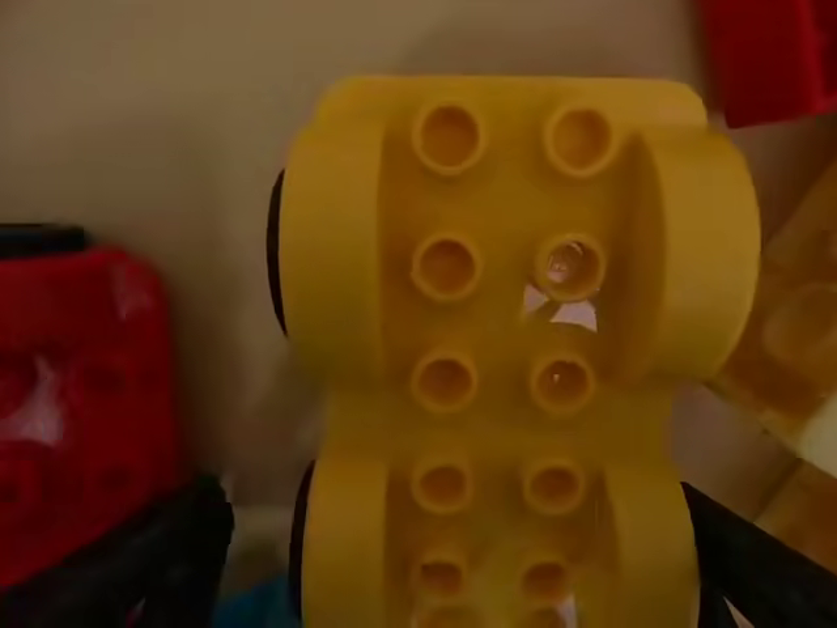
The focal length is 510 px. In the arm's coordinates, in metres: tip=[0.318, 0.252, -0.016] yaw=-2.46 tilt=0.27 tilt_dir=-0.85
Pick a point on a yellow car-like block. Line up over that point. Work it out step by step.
Yellow car-like block: pixel (504, 327)
Going straight down, the gripper lands at: (432, 504)
Gap right in the picture ≈ 0.010 m
Gap up in the picture ≈ 0.038 m
Picture right, in the arm's axes = (cos(yaw), sin(yaw)) = (cos(-2.46), sin(-2.46)) = (-0.777, -0.630)
Picture up, in the arm's axes = (-sin(yaw), cos(yaw)) = (0.630, -0.777)
Move = gap right × picture right + gap up × picture up = 0.010 × (-0.777, -0.630) + 0.038 × (0.630, -0.777) = (0.016, -0.036) m
Target = tip + move = (0.318, 0.252) + (0.016, -0.036) = (0.334, 0.216) m
Distance to move = √(0.016² + (-0.036)²) = 0.039 m
Lined up before the move (within 0.02 m)? 0.039 ≥ 0.02, so no
